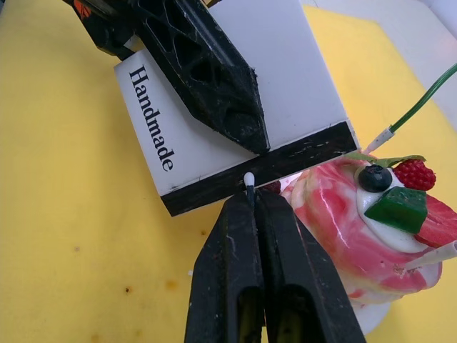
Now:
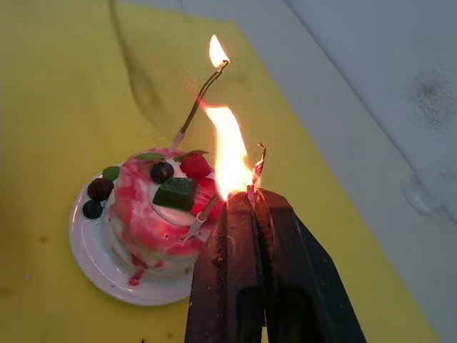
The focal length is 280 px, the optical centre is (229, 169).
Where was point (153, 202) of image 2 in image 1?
[366, 214]
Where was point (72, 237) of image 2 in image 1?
hidden
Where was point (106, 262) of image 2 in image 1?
hidden
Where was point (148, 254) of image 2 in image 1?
[351, 278]
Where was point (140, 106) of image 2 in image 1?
hidden
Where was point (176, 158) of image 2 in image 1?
[385, 162]
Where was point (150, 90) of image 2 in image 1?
hidden
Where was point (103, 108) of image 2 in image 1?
hidden
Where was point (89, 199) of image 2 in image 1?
hidden
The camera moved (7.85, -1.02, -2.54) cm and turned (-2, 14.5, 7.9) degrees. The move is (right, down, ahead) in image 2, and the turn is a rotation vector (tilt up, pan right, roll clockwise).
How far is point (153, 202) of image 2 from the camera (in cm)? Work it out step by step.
Match in image 1: (366, 214)
Lens distortion: small
Without the rotation = (366, 214) rotated by (2, -14.5, -7.9) degrees = (290, 188)
Disparity in x = 290 - 153 = 137 px
Pixels from centre = 290 - 229 = 61 px
Depth = (focal length · move right - pixels from centre · move ahead) / disparity = (280 · 7.85 - 61 · (-2.54)) / 137 = (2198 - (-154.94)) / 137 = 2352.94 / 137 = 17.2 cm
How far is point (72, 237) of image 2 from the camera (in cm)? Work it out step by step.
Match in image 1: hidden, so can't triangulate
Depth by eye ≈ 19.7 cm
